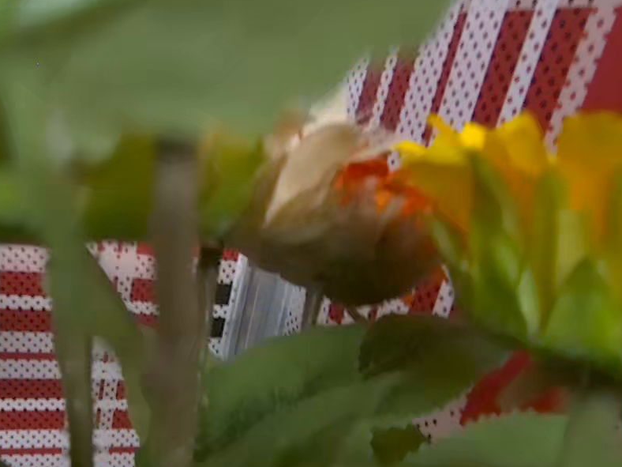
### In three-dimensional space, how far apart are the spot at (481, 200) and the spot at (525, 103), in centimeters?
Close to 24.9 cm.

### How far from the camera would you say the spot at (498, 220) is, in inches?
4.0 in, roughly.

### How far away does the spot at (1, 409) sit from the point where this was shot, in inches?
The camera is 16.9 in from the spot at (1, 409).

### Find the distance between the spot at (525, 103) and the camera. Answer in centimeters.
It's about 33.0 cm away.

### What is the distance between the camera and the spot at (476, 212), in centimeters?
Approximately 10.3 cm.

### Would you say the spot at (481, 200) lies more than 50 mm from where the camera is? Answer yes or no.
yes

